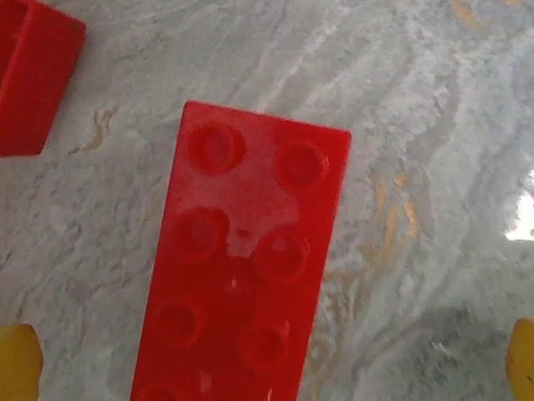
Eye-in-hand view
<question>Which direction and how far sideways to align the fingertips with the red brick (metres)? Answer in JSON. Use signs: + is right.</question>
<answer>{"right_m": -0.005}</answer>
